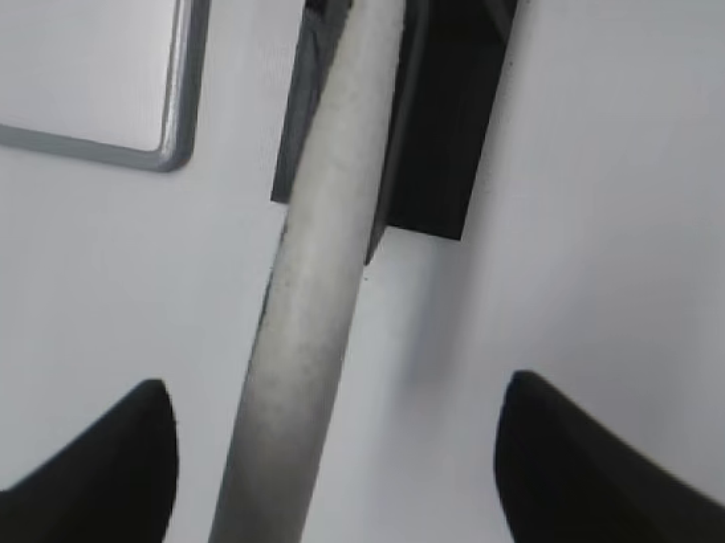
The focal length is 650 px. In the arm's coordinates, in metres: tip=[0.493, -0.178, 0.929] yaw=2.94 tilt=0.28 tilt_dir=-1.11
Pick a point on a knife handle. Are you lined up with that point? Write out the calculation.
Knife handle: pixel (310, 306)
Going straight down, the gripper lands at: (344, 413)
Offset right in the picture ≈ -0.006 m
Offset up in the picture ≈ 0.022 m
Picture right, in the arm's axes = (cos(yaw), sin(yaw)) = (cos(2.94), sin(2.94)) = (-0.980, 0.200)
Picture up, in the arm's axes = (-sin(yaw), cos(yaw)) = (-0.200, -0.980)
Move = offset right · picture right + offset up · picture up = -0.006 · (-0.980, 0.200) + 0.022 · (-0.200, -0.980) = (0.001, -0.023) m
New position = tip + move = (0.493, -0.178) + (0.001, -0.023) = (0.494, -0.201) m
Length of the move = √(0.001² + (-0.023)²) = 0.023 m
Lined up (within 0.02 m)? 0.023 ≥ 0.02, so no
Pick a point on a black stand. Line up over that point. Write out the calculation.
Black stand: pixel (448, 119)
Going straight down, the gripper lands at: (344, 413)
Offset right in the picture ≈ 0.021 m
Offset up in the picture ≈ 0.062 m
Picture right, in the arm's axes = (cos(yaw), sin(yaw)) = (cos(2.94), sin(2.94)) = (-0.980, 0.200)
Picture up, in the arm's axes = (-sin(yaw), cos(yaw)) = (-0.200, -0.980)
Move = offset right · picture right + offset up · picture up = 0.021 · (-0.980, 0.200) + 0.062 · (-0.200, -0.980) = (-0.033, -0.057) m
New position = tip + move = (0.493, -0.178) + (-0.033, -0.057) = (0.460, -0.235) m
Length of the move = √((-0.033)² + (-0.057)²) = 0.066 m
Lined up to begin with (within 0.02 m)? 0.066 ≥ 0.02, so no
